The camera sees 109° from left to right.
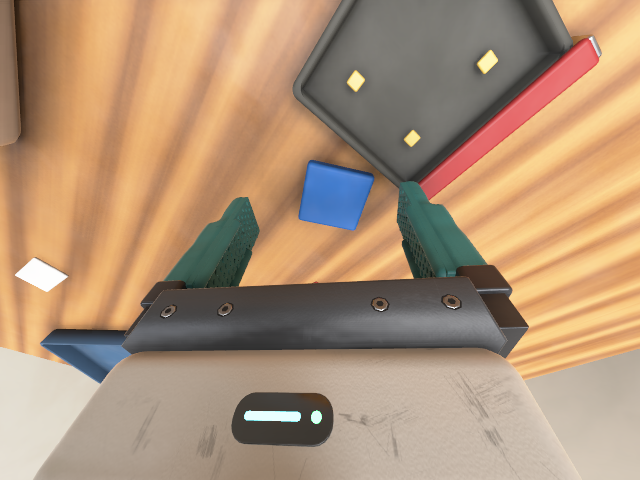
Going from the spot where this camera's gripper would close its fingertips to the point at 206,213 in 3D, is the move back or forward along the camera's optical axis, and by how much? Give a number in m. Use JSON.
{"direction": "forward", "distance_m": 0.050}

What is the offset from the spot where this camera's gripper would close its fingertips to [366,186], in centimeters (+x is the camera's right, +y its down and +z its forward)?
(3.2, -1.9, 1.7)

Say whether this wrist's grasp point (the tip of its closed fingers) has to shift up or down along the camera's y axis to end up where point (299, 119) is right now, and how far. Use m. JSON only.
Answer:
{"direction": "up", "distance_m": 0.059}

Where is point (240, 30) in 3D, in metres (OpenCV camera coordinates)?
(-0.044, -0.116, 0.127)

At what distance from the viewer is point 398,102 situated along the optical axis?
0.464 ft

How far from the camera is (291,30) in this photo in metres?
0.126

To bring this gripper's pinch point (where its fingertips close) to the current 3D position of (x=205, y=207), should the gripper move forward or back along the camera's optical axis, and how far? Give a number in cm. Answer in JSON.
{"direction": "forward", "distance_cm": 4.6}

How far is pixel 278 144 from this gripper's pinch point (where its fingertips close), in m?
0.058

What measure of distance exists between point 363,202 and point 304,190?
0.152 ft

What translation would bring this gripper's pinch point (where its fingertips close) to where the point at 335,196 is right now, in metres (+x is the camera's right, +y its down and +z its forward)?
(0.009, -0.012, 0.023)

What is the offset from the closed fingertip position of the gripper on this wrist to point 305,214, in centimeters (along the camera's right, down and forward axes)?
(-1.4, 0.0, 3.4)

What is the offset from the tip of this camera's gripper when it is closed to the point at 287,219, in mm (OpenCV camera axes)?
(-31, 3, 50)

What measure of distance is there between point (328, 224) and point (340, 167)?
48mm

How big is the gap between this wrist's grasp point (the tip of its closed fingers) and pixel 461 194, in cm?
11.3

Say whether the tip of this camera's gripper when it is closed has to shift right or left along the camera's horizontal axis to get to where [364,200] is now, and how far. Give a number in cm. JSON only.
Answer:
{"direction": "right", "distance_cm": 3.2}

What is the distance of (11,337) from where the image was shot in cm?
36.5

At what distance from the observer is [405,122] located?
0.148m

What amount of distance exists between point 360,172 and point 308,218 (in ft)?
0.179

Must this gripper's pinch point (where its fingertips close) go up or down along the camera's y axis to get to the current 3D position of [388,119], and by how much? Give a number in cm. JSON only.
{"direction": "up", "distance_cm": 5.7}

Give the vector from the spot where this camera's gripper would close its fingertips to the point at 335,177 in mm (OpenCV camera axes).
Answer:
(9, -24, 14)
